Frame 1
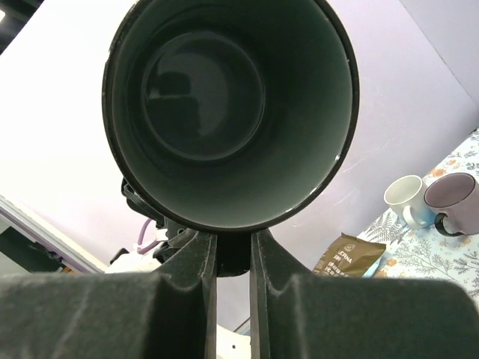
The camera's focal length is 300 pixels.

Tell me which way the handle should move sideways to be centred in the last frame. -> left
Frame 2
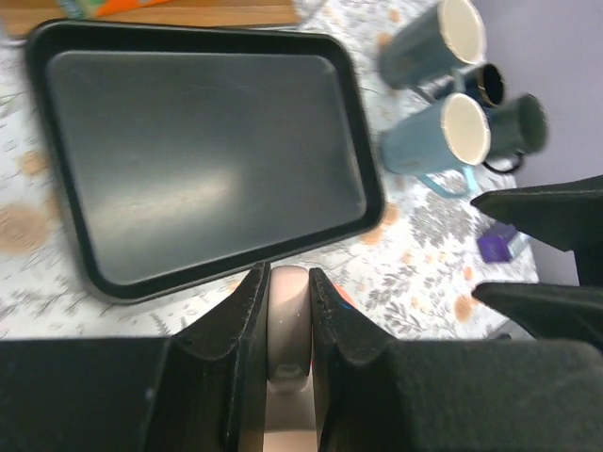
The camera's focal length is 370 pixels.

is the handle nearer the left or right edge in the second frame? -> right
